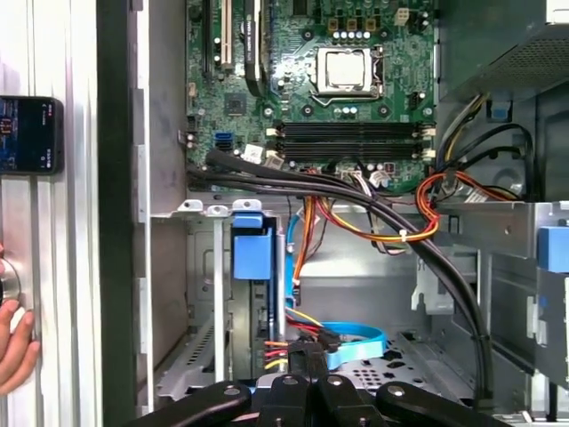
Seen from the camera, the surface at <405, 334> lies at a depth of 14.1 in.
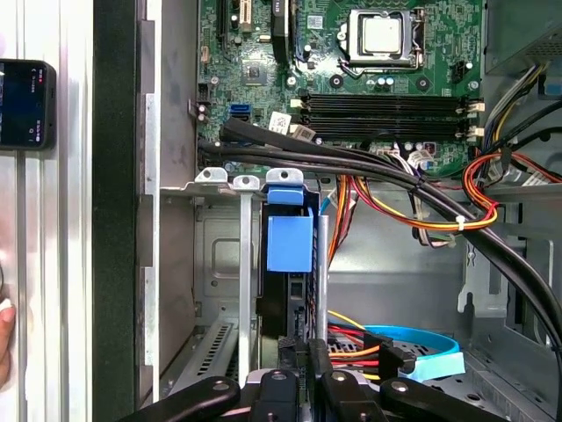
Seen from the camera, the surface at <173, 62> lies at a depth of 9.5 in.
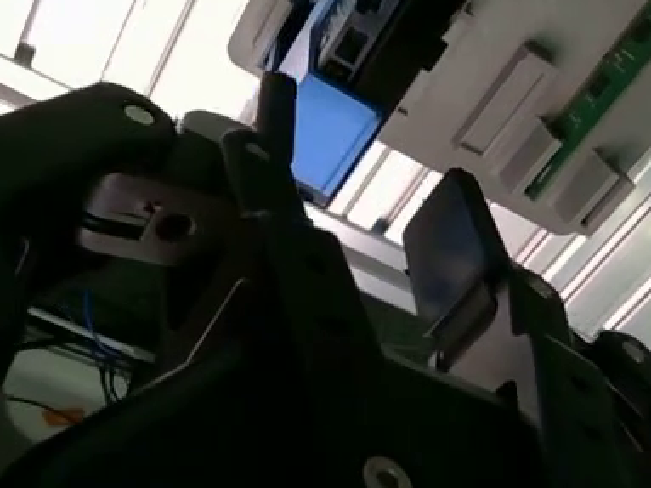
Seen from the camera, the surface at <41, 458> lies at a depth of 2.4 in.
